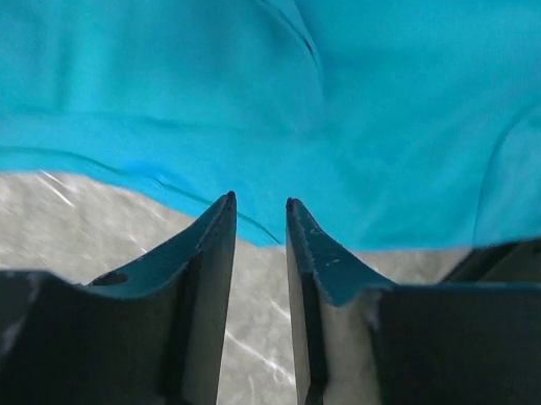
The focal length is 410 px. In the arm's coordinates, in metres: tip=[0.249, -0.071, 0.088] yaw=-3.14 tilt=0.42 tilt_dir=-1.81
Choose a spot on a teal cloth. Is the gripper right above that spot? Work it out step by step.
Teal cloth: at (395, 67)
Going straight down, the gripper lands at: (251, 124)
Error right in the image: about 0.074 m
Error up in the image: about 0.031 m
Image right, in the arm's axes = (cos(yaw), sin(yaw)) = (cos(-3.14), sin(-3.14)) = (-1.000, -0.002)
Image up, in the arm's axes = (-sin(yaw), cos(yaw)) = (0.002, -1.000)
Move = error right * image right + error up * image up = 0.074 * (-1.000, -0.002) + 0.031 * (0.002, -1.000) = (-0.074, -0.031) m
New position = tip + move = (0.249, -0.071) + (-0.074, -0.031) = (0.175, -0.102) m
Distance to move = sqrt((-0.074)^2 + (-0.031)^2) = 0.080 m
Lined up (within 0.02 m)? 0.080 >= 0.02, so no
